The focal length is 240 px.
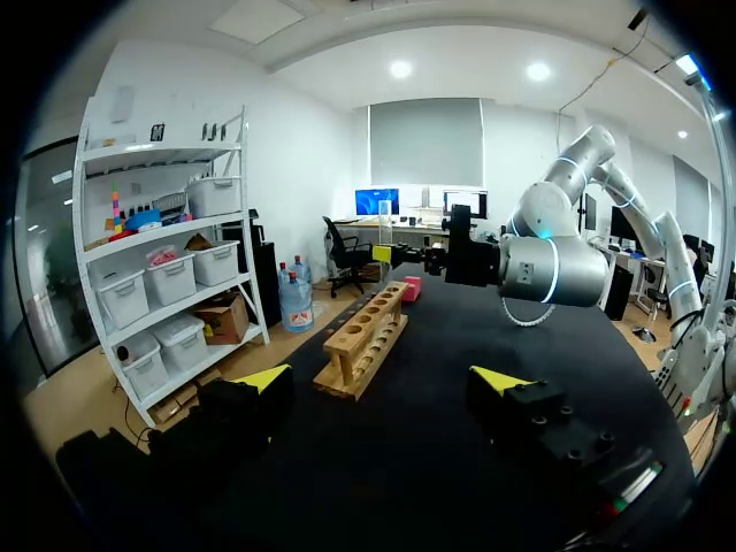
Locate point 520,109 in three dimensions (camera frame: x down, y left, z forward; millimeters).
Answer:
(-1942, -1600, 1883)

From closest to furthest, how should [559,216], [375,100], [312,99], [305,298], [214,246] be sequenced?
[559,216], [214,246], [305,298], [312,99], [375,100]

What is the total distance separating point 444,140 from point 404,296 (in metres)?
2.574

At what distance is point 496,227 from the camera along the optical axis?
8.318 feet

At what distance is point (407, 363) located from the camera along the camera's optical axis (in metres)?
0.363

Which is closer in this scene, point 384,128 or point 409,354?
point 409,354

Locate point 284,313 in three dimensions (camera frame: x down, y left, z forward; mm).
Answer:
(263, 767, 1849)

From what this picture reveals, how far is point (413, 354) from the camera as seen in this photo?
0.387m

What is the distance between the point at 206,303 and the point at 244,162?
97.6cm

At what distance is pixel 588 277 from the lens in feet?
0.840

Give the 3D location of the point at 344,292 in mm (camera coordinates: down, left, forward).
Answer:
(131, 390, 2695)

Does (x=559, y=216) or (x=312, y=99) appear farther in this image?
(x=312, y=99)

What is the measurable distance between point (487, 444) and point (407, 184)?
117.26 inches

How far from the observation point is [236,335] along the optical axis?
1373 mm

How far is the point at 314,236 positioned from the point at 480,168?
2.100 metres

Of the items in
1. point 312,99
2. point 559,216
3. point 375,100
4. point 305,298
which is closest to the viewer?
point 559,216

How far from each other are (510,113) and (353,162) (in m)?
2.159

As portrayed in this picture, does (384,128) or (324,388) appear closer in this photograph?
(324,388)

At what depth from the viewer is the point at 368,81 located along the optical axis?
6.273 ft

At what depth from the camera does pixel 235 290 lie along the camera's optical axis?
5.259 ft

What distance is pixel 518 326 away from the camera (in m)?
0.455

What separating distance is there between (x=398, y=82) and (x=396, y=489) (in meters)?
2.885

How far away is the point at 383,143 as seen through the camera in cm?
276.7
